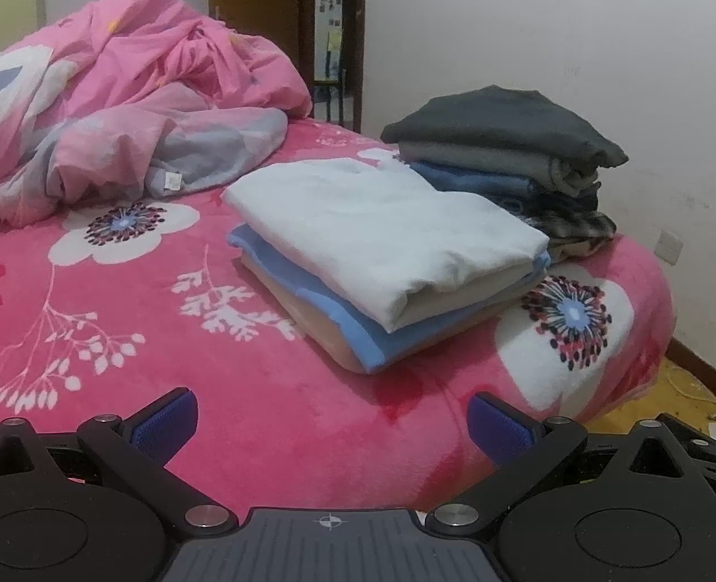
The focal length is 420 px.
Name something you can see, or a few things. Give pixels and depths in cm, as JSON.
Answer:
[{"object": "folded white garment", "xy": [380, 228], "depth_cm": 32.7}, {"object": "pink flowered bed", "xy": [116, 330], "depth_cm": 35.9}, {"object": "crumpled pink quilt", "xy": [104, 93], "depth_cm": 67.1}]

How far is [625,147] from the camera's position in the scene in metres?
1.046

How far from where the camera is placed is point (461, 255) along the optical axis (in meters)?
0.302

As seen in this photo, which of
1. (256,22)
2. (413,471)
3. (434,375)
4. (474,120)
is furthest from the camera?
(256,22)

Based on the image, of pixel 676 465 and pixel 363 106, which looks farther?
pixel 363 106

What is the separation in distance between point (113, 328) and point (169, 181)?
34.2 cm

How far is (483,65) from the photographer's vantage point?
1.386 metres

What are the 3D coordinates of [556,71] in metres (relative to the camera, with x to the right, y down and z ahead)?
(0.663, -0.716, 1.148)

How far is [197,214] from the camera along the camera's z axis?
0.590m

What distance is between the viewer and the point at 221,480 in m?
0.237

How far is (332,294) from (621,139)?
1204 mm

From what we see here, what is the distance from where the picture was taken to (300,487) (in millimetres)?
240

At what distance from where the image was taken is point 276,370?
32.6cm

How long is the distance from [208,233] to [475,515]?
540 millimetres

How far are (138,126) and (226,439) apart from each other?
53.8 cm

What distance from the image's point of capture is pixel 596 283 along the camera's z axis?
45.9 cm

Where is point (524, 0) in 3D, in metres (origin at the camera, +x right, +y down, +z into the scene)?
(0.588, -0.991, 1.117)

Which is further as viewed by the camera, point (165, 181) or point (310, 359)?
point (165, 181)
